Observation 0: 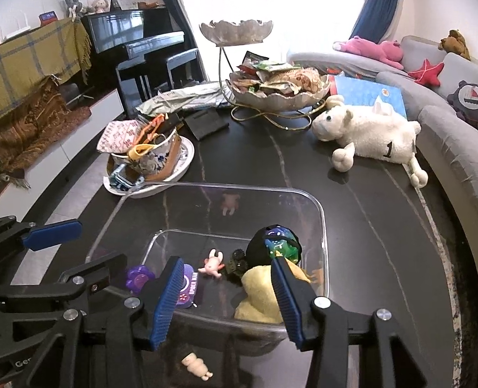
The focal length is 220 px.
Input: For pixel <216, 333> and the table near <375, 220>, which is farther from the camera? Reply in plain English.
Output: The table near <375, 220> lies farther out.
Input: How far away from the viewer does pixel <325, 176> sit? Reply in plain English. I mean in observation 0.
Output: Estimated at 39.0 centimeters.
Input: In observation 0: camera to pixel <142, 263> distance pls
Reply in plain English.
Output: Somewhere near 28.1 centimeters.
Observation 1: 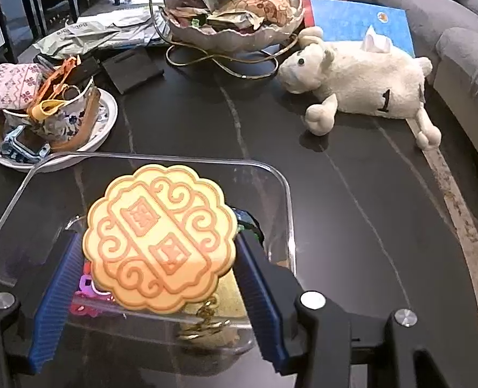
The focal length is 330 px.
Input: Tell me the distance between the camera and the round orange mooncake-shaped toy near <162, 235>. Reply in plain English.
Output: I'd estimate 11.4 centimeters.
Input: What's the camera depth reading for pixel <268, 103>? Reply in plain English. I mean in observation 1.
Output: The camera is 52.9 centimeters from pixel <268, 103>.
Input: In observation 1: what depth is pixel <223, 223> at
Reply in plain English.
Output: Close to 11.7 centimeters.
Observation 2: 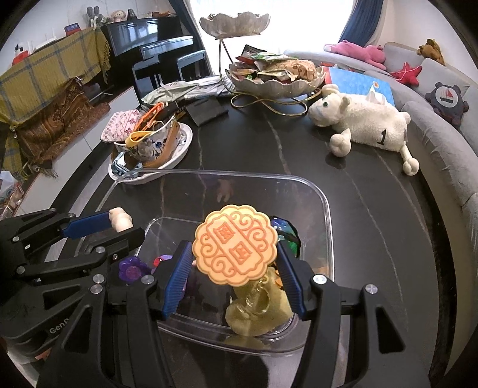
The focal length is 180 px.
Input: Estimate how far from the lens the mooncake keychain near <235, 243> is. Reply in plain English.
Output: The camera is 11.4 centimeters from the mooncake keychain near <235, 243>.
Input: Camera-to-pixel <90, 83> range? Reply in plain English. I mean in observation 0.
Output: It's about 126.1 centimeters away.
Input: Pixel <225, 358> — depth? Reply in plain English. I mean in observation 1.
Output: 26.6 centimeters or so.
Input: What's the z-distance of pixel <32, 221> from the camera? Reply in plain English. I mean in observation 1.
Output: The camera is 26.9 centimeters from pixel <32, 221>.
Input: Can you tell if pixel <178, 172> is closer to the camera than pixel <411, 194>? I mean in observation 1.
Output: Yep.
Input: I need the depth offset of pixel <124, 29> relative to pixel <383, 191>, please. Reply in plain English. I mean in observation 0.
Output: Close to 108.8 centimeters.
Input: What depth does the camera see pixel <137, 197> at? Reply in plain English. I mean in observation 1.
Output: The depth is 11.9 centimeters.
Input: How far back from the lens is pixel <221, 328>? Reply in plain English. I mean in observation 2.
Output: Maybe 16.2 centimeters.
